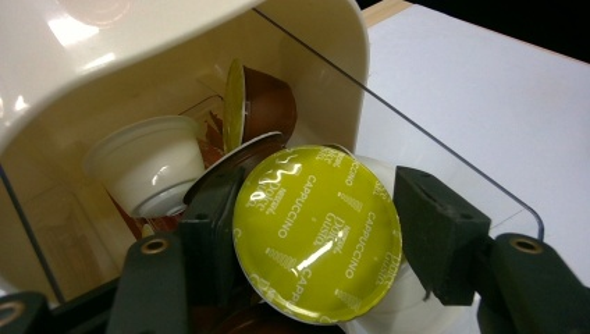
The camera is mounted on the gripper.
(1) Is the yellow-lidded capsule at pixel x=316, y=233 more than 10 centimeters from where the picture was taken? Return JSON.
Solution: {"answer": false}
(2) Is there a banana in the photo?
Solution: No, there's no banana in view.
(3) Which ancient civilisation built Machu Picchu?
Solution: The Inca
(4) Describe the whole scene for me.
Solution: A dark gripper holds a capsule with a shiny yellow-green lid printed with the word "cappuccino". Behind it is a cream container with a clear panel, holding more white and brown capsules. A plain white surface is visible to the right.
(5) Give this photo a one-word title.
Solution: Capsules
